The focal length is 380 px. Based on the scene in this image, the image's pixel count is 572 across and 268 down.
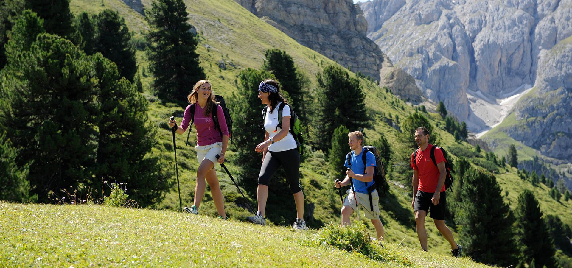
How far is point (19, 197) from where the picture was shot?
610 inches

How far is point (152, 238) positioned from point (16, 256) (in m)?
1.60

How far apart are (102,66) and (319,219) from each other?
17.7 m

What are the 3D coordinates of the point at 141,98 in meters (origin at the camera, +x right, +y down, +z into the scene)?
(-9.04, -2.23, 23.86)

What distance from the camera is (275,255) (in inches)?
209

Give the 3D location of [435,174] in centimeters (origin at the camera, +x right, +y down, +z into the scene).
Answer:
(341, 93, 870)

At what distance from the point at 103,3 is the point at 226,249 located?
84711mm

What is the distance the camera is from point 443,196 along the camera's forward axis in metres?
8.79

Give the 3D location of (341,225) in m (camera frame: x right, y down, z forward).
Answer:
(0.98, 1.62, 6.77)

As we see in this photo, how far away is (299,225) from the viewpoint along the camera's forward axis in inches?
312

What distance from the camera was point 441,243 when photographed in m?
32.1

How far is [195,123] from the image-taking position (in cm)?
805

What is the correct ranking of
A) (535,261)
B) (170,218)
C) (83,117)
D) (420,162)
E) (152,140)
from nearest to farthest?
(170,218)
(420,162)
(83,117)
(152,140)
(535,261)

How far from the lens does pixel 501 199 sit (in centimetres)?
3447

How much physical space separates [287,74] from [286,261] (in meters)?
41.1

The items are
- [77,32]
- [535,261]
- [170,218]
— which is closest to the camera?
[170,218]

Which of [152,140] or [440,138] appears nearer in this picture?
[152,140]

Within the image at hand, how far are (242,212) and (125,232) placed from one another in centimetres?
1940

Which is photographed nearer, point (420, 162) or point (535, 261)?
point (420, 162)

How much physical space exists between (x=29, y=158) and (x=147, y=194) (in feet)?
19.0

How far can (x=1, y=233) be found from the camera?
5.20 meters

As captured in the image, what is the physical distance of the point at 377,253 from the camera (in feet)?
20.0

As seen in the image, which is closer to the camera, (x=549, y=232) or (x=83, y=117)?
(x=83, y=117)
